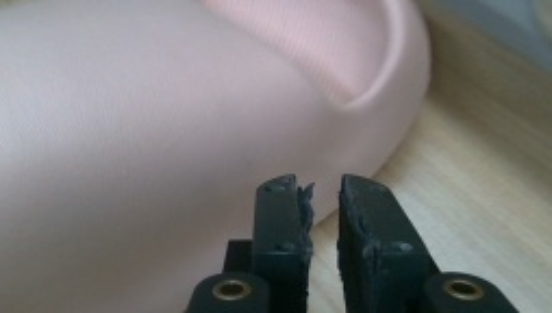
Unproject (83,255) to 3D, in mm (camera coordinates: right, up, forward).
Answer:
(-42, -22, 102)

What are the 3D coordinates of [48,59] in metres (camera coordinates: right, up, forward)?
(-0.049, 0.021, 0.105)

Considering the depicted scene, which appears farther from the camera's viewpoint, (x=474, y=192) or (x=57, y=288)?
(x=474, y=192)

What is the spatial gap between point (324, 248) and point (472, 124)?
65 mm

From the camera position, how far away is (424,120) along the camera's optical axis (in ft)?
0.527

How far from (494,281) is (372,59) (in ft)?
0.239

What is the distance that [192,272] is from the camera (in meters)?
0.108

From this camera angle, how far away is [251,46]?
118mm

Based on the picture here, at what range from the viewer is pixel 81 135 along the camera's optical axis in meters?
0.097

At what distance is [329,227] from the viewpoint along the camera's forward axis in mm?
142

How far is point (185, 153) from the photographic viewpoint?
0.348 feet

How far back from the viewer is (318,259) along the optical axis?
140 mm

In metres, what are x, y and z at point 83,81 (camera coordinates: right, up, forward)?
(-0.041, 0.016, 0.102)

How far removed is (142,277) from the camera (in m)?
0.116

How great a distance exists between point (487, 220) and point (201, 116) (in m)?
0.092

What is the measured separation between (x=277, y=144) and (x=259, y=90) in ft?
0.046

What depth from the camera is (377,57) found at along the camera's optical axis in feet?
0.457

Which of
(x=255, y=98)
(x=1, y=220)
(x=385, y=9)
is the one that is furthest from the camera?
(x=385, y=9)

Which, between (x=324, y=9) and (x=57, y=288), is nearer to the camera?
(x=57, y=288)

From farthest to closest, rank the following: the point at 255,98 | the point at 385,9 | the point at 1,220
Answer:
the point at 385,9 → the point at 255,98 → the point at 1,220

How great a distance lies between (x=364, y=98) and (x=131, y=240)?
69 mm
